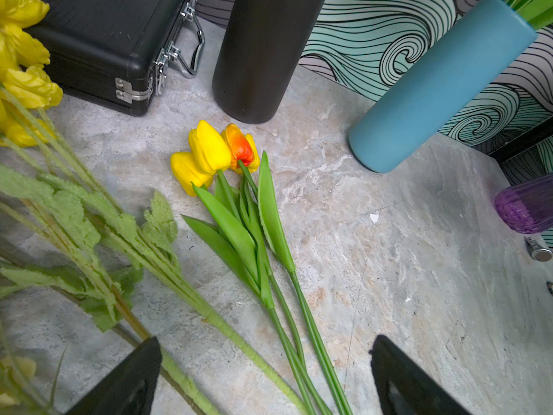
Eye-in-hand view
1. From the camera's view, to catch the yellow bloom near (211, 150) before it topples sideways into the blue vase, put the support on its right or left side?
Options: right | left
right
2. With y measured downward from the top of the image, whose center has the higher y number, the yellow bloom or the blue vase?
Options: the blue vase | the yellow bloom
the yellow bloom
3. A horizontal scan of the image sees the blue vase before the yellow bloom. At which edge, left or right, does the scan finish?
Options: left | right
left
